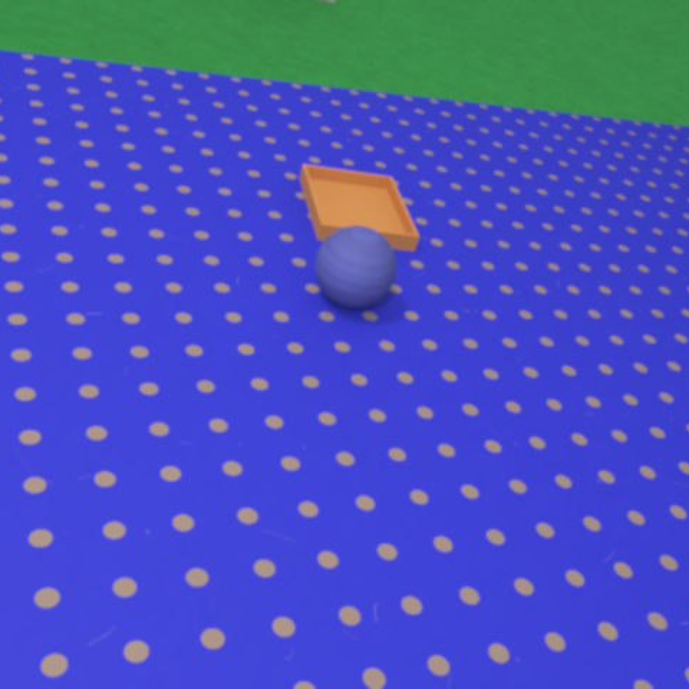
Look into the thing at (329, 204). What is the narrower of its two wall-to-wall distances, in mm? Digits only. 53
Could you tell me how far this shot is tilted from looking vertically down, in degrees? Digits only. 54
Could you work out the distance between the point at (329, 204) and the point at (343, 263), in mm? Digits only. 111
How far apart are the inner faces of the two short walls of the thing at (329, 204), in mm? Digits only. 66
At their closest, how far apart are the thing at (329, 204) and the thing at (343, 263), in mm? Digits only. 36
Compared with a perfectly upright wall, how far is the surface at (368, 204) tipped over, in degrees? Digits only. 90
